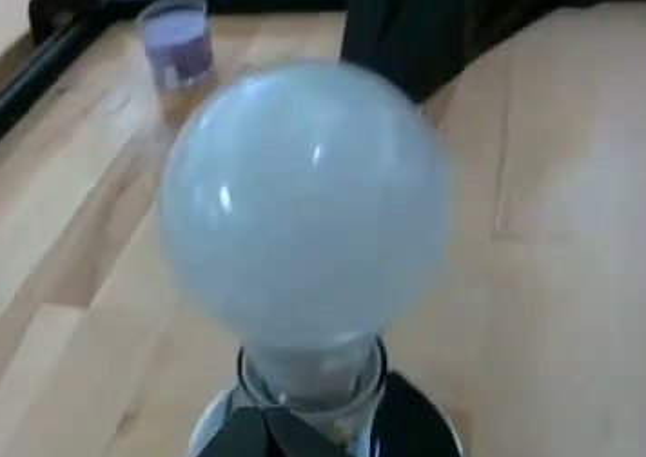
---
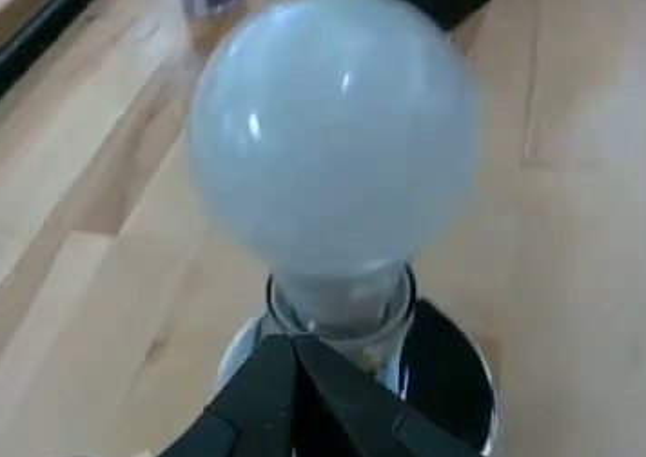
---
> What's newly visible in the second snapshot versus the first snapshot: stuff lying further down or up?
Down
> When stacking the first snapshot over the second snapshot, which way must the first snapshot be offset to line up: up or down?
Up
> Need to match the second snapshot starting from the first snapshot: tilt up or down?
Down
